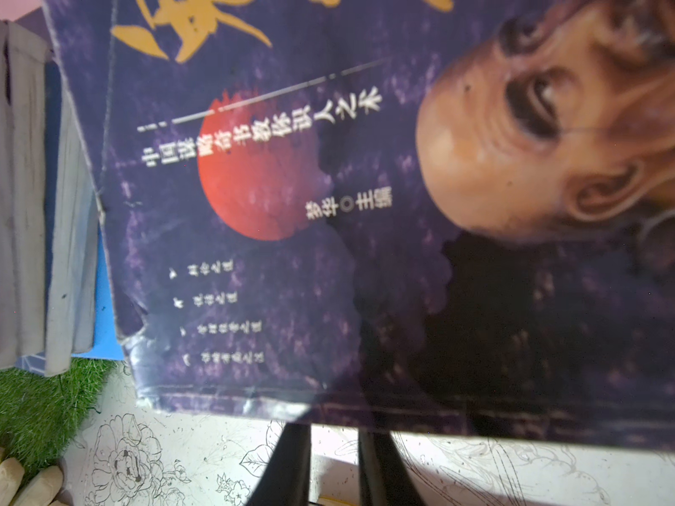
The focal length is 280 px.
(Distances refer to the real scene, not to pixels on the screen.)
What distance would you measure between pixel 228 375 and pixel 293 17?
90 mm

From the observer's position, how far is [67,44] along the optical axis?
0.271 feet

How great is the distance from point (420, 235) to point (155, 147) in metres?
0.076

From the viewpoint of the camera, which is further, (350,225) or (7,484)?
(7,484)

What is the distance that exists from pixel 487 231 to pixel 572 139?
0.022m

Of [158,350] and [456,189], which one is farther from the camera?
[158,350]

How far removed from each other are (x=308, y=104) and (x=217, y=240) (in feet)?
0.136

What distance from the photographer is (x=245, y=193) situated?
7.5 centimetres

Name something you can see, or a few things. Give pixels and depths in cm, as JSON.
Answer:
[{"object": "dark portrait book", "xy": [329, 219], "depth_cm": 7.0}]

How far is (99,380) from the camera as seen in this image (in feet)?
1.028

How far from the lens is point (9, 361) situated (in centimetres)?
10.8

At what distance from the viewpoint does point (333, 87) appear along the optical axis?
0.067m

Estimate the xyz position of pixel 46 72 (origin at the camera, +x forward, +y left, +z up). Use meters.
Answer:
(0.119, 0.127, 0.074)

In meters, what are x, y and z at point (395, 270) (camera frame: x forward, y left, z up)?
(0.068, -0.013, -0.004)

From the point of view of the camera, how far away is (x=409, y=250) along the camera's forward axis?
6.7cm

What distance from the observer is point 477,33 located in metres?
0.058

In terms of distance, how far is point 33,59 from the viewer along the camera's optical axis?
11.5 cm

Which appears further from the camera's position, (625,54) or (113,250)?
(113,250)
